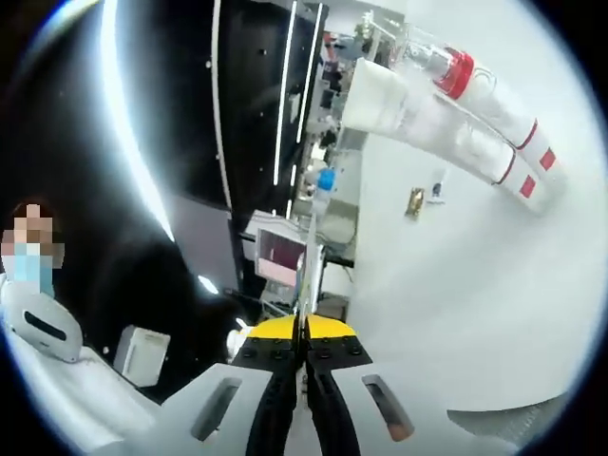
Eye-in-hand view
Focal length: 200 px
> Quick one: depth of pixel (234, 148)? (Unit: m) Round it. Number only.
3.3
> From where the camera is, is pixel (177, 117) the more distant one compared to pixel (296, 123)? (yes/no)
no
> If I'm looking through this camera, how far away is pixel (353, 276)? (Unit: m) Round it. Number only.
0.7
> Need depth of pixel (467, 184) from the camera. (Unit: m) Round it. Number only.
0.2
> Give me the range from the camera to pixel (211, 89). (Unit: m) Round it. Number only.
2.1
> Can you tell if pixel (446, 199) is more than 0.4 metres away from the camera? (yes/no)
no
